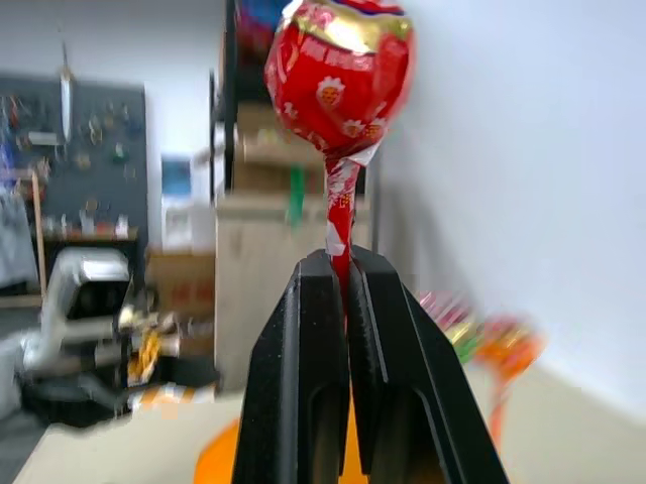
the red lollipop @ (342, 75) distance to camera = 8.0 centimeters
pixel (224, 260) vs pixel (276, 320) depth delta = 95.3 centimeters
camera depth of pixel (288, 61) = 8.3 centimeters
distance from the red lollipop @ (342, 75) to pixel (324, 149) = 1.7 centimeters
camera-nearest of pixel (418, 315) and pixel (324, 149) = Pixel (418, 315)
